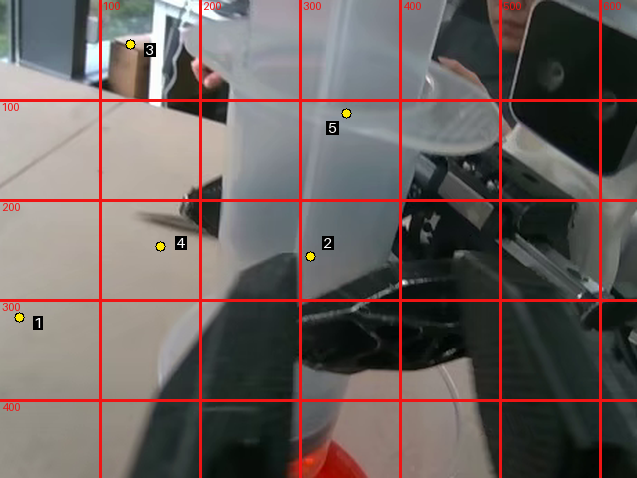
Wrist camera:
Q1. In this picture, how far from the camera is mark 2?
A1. 11 cm.

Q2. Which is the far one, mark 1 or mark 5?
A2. Mark 1.

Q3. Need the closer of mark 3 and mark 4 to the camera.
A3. Mark 4.

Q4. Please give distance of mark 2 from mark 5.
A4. 3 cm.

